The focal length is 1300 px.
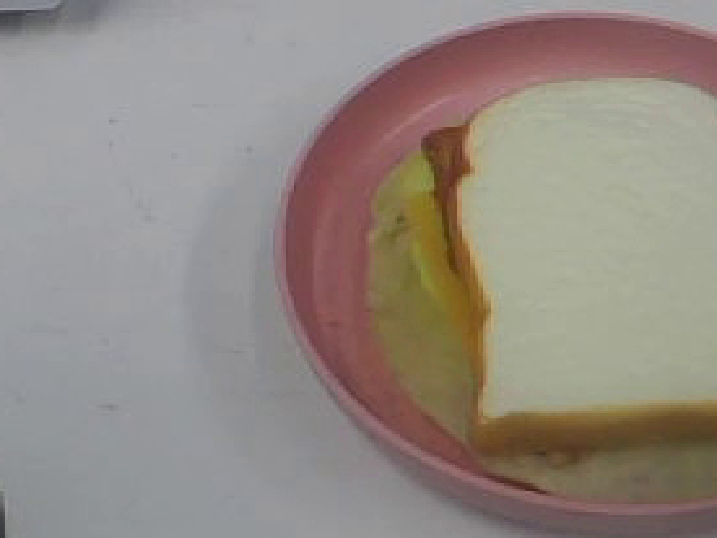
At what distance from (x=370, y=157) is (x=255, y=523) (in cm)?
14.1

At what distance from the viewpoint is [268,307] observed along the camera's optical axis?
1.461 ft

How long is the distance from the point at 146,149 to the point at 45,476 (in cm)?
14.2

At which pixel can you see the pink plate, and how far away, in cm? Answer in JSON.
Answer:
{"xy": [331, 253], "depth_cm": 44.2}

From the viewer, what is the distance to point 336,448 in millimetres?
409

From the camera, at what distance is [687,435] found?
0.370m

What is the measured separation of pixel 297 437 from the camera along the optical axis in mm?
413

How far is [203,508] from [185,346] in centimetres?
6.1

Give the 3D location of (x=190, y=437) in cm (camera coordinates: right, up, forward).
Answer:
(-5.3, -5.4, 41.5)

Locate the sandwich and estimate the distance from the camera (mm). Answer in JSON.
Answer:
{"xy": [640, 279], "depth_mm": 384}

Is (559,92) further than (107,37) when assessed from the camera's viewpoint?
No

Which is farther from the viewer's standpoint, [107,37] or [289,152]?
[107,37]

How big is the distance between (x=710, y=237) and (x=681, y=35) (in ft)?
0.366

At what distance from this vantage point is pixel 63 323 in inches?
17.53

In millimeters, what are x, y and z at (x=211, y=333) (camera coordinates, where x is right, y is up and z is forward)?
(-50, -22, 440)

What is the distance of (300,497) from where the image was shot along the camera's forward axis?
1.311 ft

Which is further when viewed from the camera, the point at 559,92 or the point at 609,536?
the point at 559,92

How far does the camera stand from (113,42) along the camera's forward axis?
1.754 ft

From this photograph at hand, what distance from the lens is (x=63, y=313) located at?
0.448m
